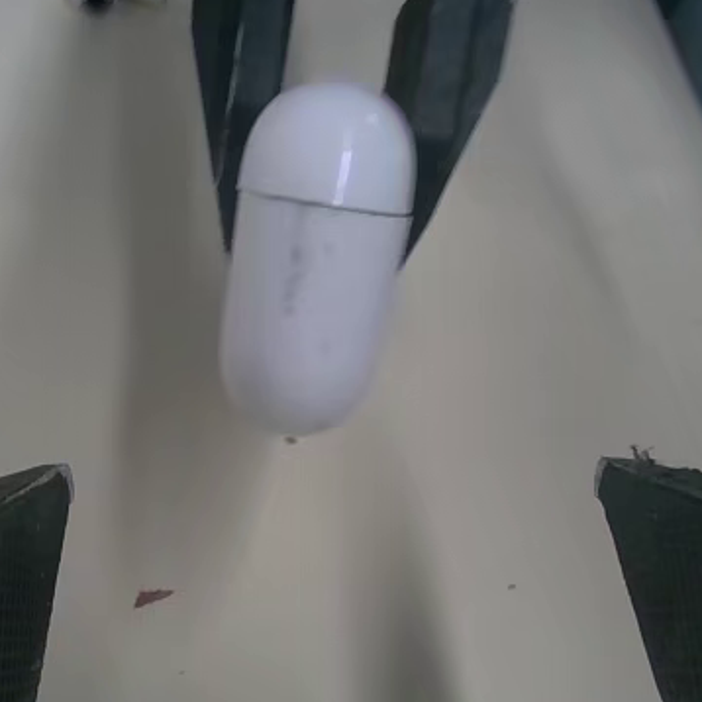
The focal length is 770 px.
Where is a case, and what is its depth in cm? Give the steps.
Position in the image: (316, 250)
Opposite edges: (295, 434), (339, 83)
Apparent size = √((339 - 295)² + (434 - 83)²) = 354 px
True size ≈ 4.3 cm
Depth = focal length × true size / apparent size = 770 × 4.3 / 354 = 9.4 cm
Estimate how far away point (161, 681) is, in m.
0.13
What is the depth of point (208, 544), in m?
0.15
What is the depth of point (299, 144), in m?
0.09
